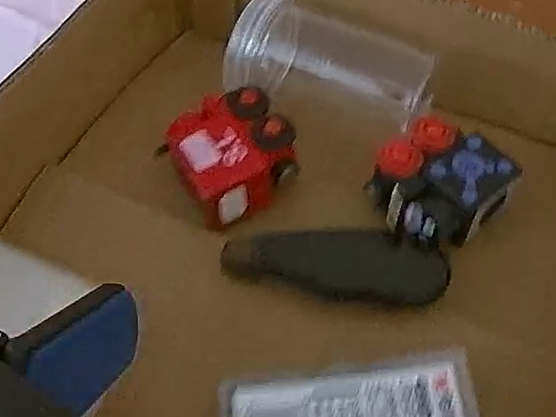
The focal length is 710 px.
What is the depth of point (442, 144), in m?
0.30
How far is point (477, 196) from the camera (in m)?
0.28
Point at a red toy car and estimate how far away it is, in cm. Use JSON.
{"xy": [229, 150], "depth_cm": 28.3}
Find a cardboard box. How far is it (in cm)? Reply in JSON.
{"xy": [55, 168], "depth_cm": 30.0}
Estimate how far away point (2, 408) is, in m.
0.07
